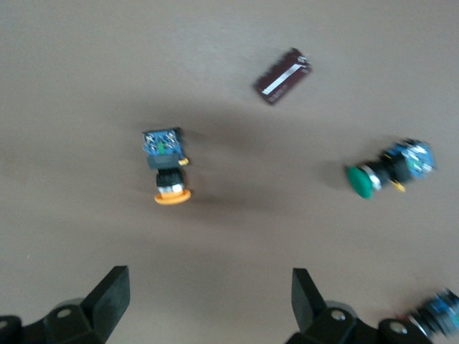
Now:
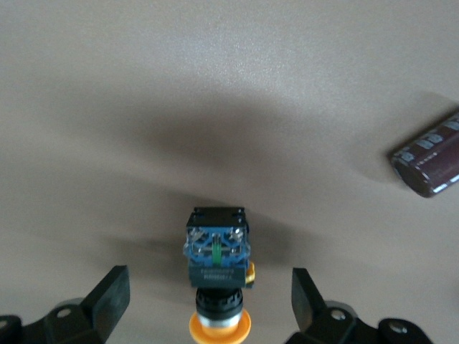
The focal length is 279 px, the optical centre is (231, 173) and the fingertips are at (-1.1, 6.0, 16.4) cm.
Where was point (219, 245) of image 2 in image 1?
[162, 143]
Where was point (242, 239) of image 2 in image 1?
[174, 138]
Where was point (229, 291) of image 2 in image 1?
[172, 170]
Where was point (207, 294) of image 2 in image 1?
[160, 173]
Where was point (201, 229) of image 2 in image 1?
[150, 134]
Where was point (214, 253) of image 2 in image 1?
[159, 147]
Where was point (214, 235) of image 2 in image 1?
[157, 137]
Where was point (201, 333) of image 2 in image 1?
[160, 198]
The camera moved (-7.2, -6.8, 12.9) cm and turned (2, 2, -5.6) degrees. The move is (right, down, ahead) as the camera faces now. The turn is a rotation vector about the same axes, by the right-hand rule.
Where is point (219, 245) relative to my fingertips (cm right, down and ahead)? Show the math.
Same point in image 1: (162, 143)
Lens distortion: small
With the camera's turn undone = (162, 143) rotated by (-2, -2, 5.6) degrees = (155, 145)
Parallax in y = 145 - 245 = -100 px
Pixels from centre = 145 - 173 = -28 px
Depth = (focal length * move down - pixels from centre * move ahead) / parallax = (279 * (-6.8) - (-28) * 12.9) / (-100) = (-1897.2 - (-361.2)) / (-100) = -1536 / (-100) = 15.4 cm
Right of the camera = (x - centre x) * depth / focal length = (219 - 231) * 15.4 / 279 = -0.7 cm
Down from the camera = (y - centre y) * depth / focal length = (245 - 173) * 15.4 / 279 = 4.0 cm
From the fingertips = (right, down, depth) - fingertips = (-0.7, 4.0, 15.4) - (-1.1, 6.0, 16.4) = (0.4, -2.0, -1.0) cm
Between the fingers? no
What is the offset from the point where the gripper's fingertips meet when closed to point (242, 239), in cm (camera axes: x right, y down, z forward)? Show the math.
Same point in image 1: (174, 138)
Lens distortion: small
With the camera's turn undone = (174, 138) rotated by (-2, -2, 5.6) degrees = (167, 142)
Parallax in y = 142 - 239 = -97 px
Pixels from centre = 142 - 173 = -31 px
Depth = (focal length * move down - pixels from centre * move ahead) / parallax = (279 * (-6.8) - (-31) * 12.9) / (-97) = (-1897.2 - (-399.9)) / (-97) = -1497.3 / (-97) = 15.4 cm
Right of the camera = (x - centre x) * depth / focal length = (242 - 231) * 15.4 / 279 = 0.6 cm
Down from the camera = (y - centre y) * depth / focal length = (239 - 173) * 15.4 / 279 = 3.6 cm
From the fingertips = (right, down, depth) - fingertips = (0.6, 3.6, 15.4) - (-1.1, 6.0, 16.4) = (1.7, -2.4, -1.0) cm
Between the fingers? no
